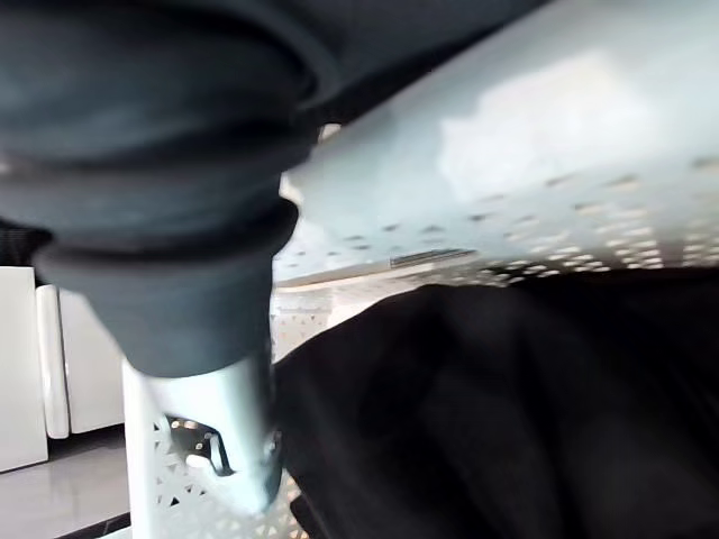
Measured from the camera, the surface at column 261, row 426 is 8 centimeters away.
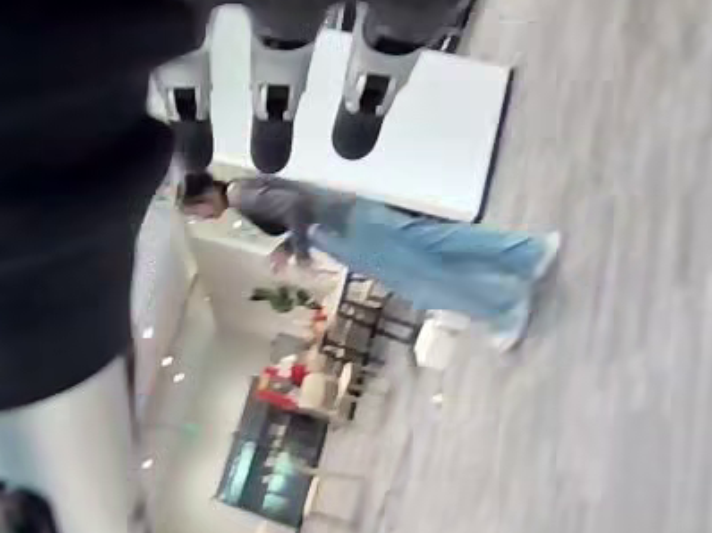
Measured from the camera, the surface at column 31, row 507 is 8 centimeters away.
